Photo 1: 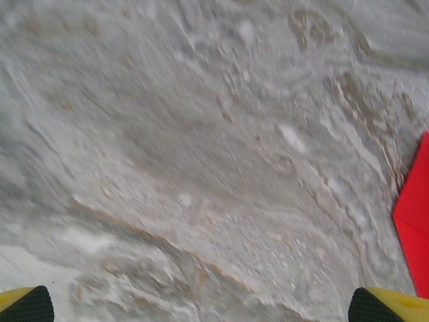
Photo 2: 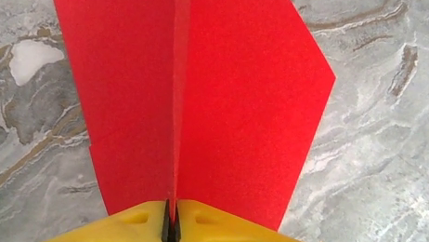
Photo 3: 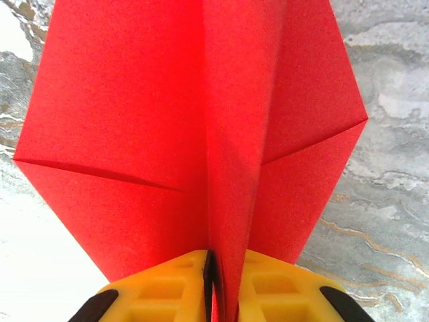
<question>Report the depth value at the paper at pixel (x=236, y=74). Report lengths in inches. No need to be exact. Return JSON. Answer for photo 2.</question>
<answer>{"result_in": 6}</answer>
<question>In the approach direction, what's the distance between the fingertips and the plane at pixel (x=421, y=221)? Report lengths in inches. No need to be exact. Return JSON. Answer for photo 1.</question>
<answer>{"result_in": 7}</answer>
